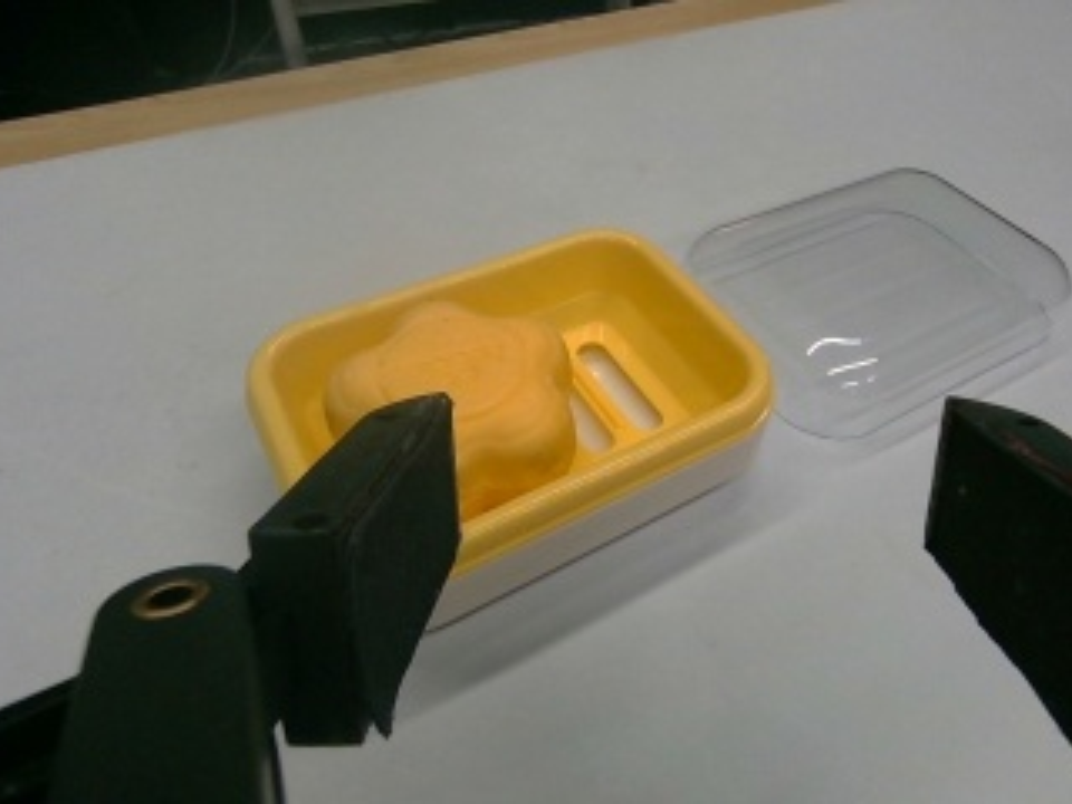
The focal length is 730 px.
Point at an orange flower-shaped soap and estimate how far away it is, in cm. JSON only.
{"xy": [490, 360], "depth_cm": 18.5}
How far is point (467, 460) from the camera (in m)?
0.171
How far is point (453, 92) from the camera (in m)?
0.377
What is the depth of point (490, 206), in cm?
31.1
